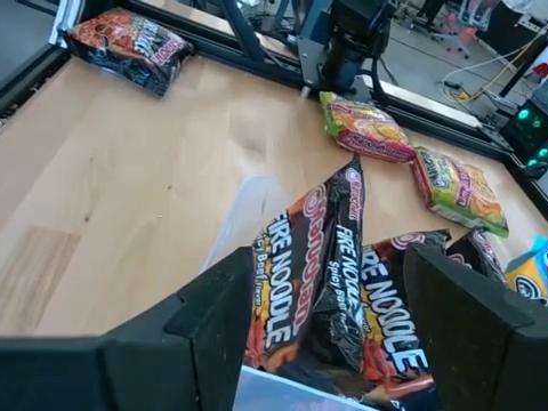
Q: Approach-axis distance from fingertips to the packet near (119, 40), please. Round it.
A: 0.36 meters
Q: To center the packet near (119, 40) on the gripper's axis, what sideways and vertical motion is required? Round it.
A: Left by 0.20 meters, up by 0.08 meters
